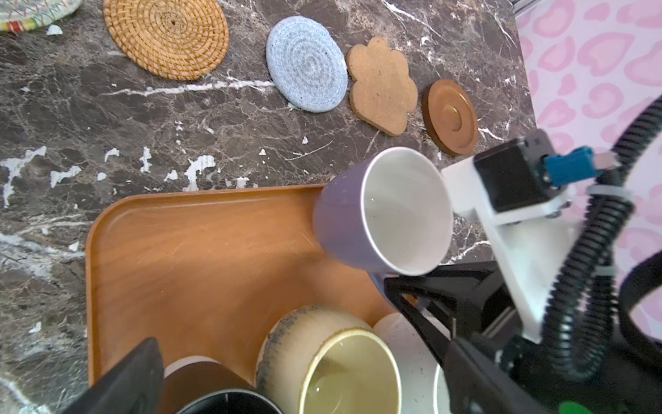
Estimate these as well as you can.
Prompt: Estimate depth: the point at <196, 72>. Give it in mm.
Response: 261 mm.

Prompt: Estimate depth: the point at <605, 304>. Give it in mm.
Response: 150 mm.

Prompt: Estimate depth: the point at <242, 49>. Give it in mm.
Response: 295 mm.

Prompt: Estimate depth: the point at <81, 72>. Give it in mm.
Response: 215 mm.

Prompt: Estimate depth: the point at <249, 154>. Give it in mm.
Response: 285 mm.

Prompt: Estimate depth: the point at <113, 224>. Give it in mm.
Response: 214 mm.

